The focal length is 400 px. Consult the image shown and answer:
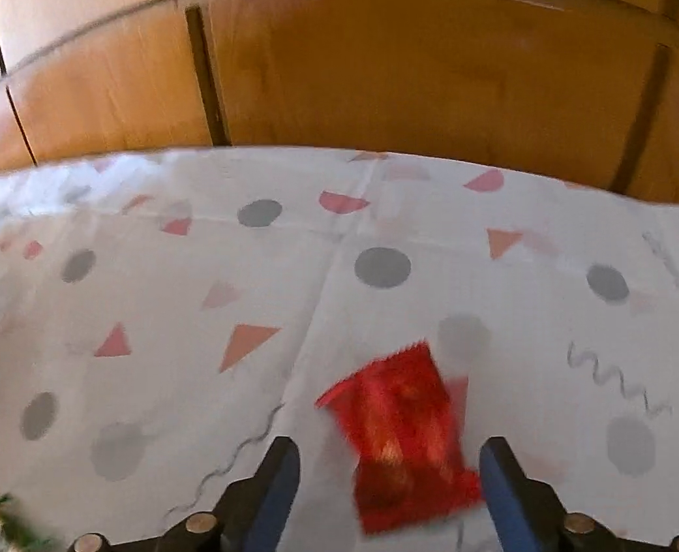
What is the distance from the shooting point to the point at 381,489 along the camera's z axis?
12.8 cm

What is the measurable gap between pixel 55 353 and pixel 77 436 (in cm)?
6.8

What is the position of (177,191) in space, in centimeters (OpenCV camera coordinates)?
(-13.5, -7.3, 31.1)

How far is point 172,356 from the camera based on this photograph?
196 mm

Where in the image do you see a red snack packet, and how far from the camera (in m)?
(404, 442), 0.135 m

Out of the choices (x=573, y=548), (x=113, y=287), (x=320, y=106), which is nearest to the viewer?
(x=573, y=548)

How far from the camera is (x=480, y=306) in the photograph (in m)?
0.202

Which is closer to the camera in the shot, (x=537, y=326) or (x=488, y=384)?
(x=488, y=384)

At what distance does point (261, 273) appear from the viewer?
232mm

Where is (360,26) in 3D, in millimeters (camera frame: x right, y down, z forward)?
(10, -201, 277)

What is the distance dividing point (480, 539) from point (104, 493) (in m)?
0.167

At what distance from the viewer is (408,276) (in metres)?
0.220

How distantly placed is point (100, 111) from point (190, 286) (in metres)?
0.340

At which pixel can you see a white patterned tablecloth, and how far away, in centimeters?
(528, 299), 20.3 centimeters

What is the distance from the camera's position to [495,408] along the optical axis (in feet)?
0.528

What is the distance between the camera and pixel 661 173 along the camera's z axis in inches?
10.16

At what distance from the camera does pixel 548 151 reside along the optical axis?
0.963 ft

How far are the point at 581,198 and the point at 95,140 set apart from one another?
54.2cm

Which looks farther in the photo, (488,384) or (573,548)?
(488,384)
